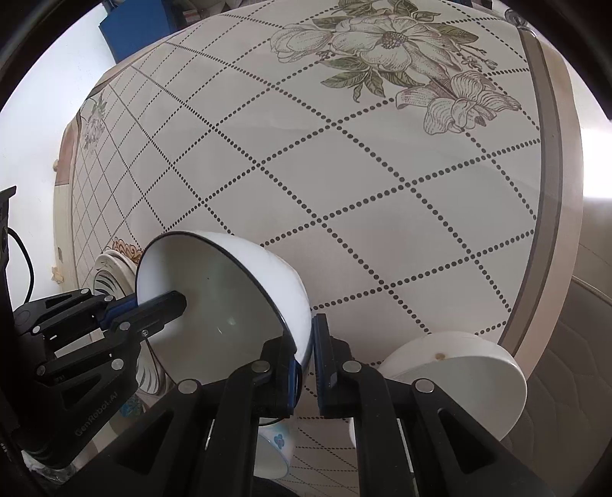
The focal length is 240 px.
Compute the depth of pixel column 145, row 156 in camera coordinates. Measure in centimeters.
Maybe 20.3 cm.

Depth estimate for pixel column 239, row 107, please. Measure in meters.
Maybe 0.153 m.

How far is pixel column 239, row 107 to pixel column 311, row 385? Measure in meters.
About 0.233 m.

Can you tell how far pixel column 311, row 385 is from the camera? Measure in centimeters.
18.0 cm.

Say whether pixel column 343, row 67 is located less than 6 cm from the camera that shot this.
nope

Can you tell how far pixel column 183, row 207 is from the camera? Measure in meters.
Somewhere near 0.191 m.

